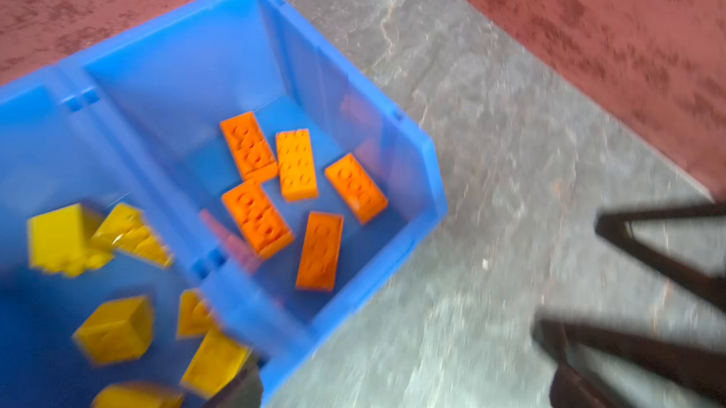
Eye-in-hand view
To reach the orange brick at x=361, y=193, which vertical direction in the picture must the yellow cube at x=113, y=337 travel?
Up.

Is the yellow cube at x=113, y=337 found to the left or right of the orange brick at x=361, y=193 in this wrist-cam image?
Left.

Does a forward translation of 200 millimeters leave the gripper's fingertips short of the point level with the yellow cube at x=113, y=337? Write 1 for yes and 0 for no.
0

Looking at the picture, is the yellow brick at x=64, y=252 down or up from the yellow cube at x=113, y=337? Just say which.
Up.

